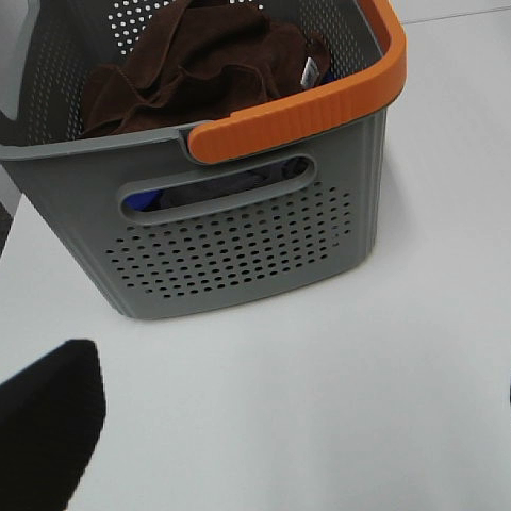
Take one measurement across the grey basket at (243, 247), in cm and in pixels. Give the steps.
Actual span ~ 29.3 cm
Edges: (5, 89), (359, 262)
Span in the image = sqrt((359 - 5)**2 + (262 - 89)**2) = 394 px
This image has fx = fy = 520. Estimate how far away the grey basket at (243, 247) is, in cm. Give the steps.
Distance = focal length * actual span / span in the image = 520 * 29.3 / 394 = 38.7 cm
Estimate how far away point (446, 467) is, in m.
0.338
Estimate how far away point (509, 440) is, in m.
0.108
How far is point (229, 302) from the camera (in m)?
0.420
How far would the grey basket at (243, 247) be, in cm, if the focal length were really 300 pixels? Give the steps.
Distance = focal length * actual span / span in the image = 300 * 29.3 / 394 = 22.3 cm
